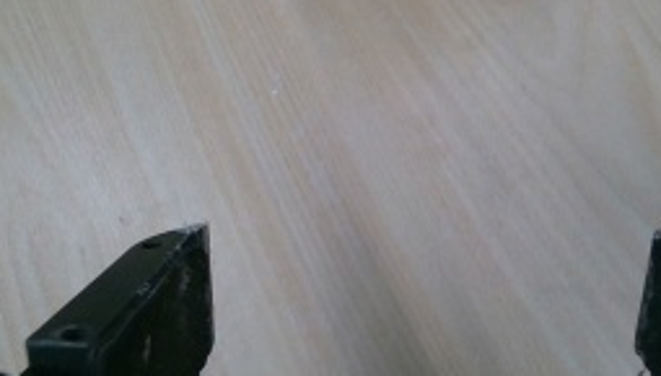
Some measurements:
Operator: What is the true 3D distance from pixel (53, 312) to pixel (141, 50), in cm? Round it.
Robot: 9 centimeters
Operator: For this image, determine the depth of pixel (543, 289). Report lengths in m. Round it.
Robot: 0.15 meters
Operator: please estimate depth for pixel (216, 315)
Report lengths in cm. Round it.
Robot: 16 centimeters
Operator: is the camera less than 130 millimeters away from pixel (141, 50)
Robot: No
